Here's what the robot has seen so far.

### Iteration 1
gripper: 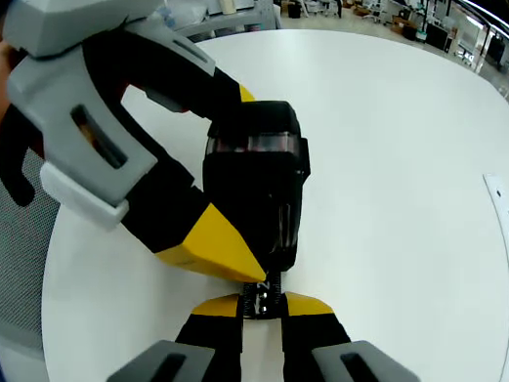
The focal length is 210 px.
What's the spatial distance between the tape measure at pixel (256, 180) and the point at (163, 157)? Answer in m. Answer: 0.036 metres.
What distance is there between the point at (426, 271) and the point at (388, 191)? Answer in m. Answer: 0.076 metres.

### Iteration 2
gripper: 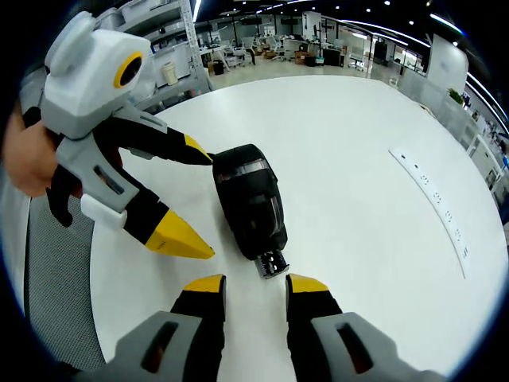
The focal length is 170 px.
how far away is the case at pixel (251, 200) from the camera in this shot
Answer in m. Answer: 0.116 metres.

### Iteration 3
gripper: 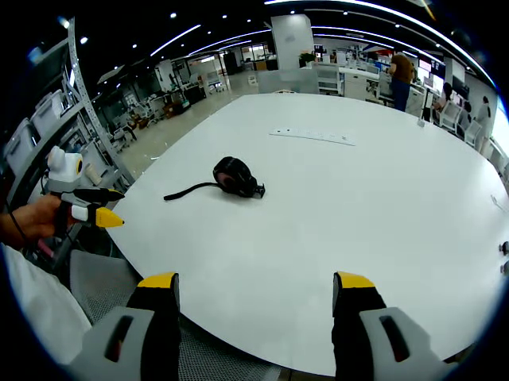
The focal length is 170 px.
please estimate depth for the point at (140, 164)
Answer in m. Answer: 2.354 metres.
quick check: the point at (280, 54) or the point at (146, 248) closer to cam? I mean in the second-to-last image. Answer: The point at (146, 248).

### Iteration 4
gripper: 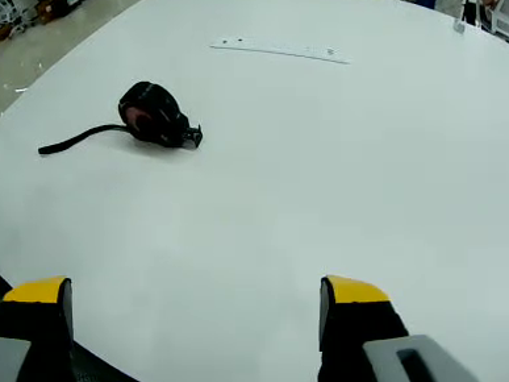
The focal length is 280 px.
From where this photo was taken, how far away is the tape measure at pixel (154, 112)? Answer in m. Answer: 0.322 metres.
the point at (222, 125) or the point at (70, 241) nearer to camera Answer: The point at (70, 241).
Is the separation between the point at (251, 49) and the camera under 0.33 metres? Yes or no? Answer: No.
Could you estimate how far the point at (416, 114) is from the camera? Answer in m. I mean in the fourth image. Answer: 0.411 metres.
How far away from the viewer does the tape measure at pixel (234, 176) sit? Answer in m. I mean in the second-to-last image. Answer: 0.342 metres.
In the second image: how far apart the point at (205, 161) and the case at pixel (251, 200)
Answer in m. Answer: 0.092 metres.
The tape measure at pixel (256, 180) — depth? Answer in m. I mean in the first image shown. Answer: 0.081 metres.
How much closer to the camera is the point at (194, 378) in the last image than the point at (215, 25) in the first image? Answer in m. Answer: 0.497 metres.
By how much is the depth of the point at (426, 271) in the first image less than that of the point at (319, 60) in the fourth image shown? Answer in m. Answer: 0.389 metres.
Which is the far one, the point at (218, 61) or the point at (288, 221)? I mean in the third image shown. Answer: The point at (218, 61).
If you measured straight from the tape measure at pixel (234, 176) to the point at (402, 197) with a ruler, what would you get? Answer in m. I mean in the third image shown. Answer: 0.403 metres.
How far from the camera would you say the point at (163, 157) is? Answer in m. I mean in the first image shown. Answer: 0.065 metres.
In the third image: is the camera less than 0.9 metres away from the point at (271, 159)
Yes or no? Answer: Yes.
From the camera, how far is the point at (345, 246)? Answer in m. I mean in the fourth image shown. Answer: 0.293 metres.
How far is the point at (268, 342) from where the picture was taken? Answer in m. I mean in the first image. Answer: 0.107 metres.
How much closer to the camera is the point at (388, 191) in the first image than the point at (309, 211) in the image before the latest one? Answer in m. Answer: 0.181 metres.
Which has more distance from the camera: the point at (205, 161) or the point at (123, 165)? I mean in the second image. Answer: The point at (123, 165).
